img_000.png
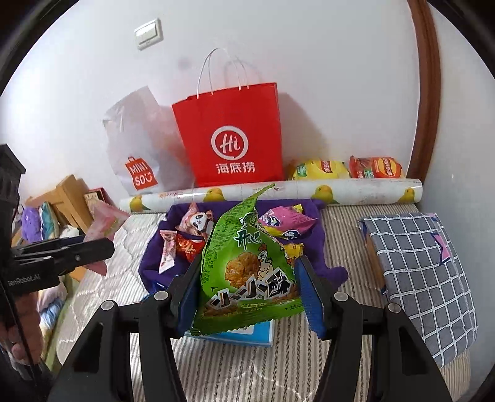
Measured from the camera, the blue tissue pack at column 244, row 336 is 19.7 centimeters away.
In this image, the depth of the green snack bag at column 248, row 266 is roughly 8.4 centimeters.
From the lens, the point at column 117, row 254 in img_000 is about 40.1 centimeters away.
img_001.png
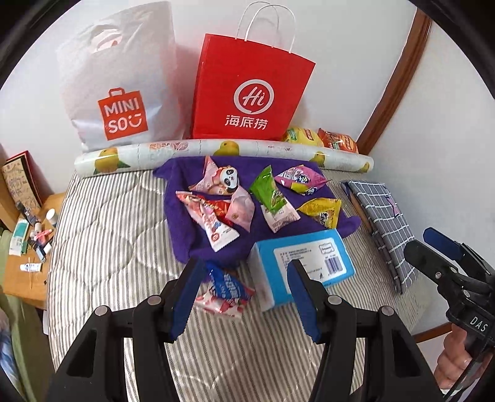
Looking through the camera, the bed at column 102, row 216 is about 26.8 centimeters away.
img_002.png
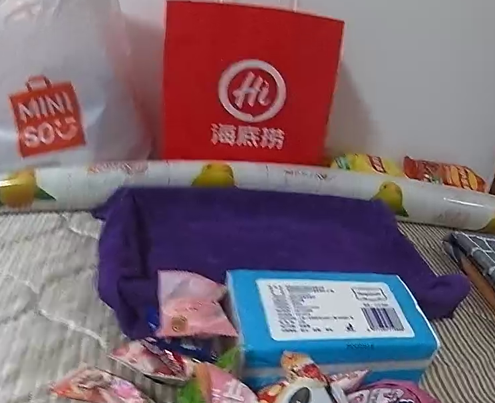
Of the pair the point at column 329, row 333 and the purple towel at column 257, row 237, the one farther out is the purple towel at column 257, row 237.
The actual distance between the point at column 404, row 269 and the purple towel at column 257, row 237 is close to 17.5 centimeters.
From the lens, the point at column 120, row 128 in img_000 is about 33.6 centimeters away.
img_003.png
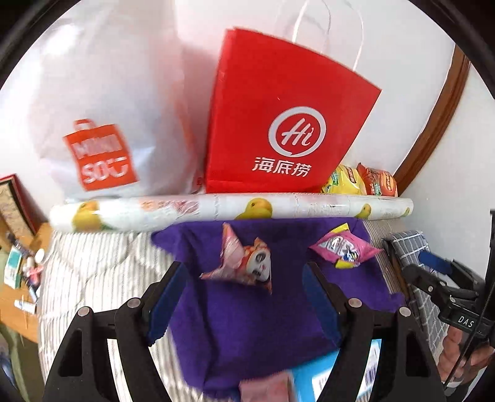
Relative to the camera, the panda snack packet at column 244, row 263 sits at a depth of 21.4 centimeters.
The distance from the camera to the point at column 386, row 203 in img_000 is 40.4 centimeters.
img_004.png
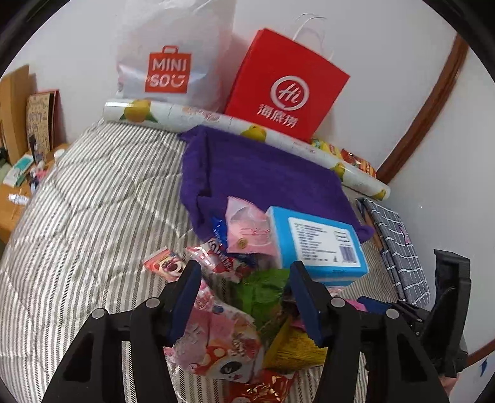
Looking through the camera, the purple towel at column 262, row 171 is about 38.8 centimeters away.
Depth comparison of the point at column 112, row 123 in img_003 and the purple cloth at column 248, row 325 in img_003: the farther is the purple cloth at column 248, row 325 in img_003.
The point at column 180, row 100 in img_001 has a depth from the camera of 32.3 centimeters.
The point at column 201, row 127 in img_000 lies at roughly 38.3 centimeters from the camera.
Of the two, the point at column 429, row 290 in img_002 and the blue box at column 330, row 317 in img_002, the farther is the point at column 429, row 290 in img_002.
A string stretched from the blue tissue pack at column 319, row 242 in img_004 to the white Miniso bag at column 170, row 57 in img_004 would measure 40.2 centimeters.
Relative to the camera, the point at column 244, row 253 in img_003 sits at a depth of 22.0 centimeters.
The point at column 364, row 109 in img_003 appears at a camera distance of 20.8 centimeters.
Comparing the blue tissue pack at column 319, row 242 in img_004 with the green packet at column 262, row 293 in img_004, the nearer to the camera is the green packet.
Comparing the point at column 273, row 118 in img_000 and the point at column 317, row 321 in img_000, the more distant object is the point at column 273, row 118 in img_000.
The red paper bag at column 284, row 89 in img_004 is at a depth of 37.1 centimeters.
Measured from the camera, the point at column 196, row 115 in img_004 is 34.7 centimeters away.
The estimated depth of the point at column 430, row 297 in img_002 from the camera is 37.3 centimeters.
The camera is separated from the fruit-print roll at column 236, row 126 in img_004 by 37.7 centimeters.
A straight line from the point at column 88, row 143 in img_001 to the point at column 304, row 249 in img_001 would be 44.8 centimeters long.
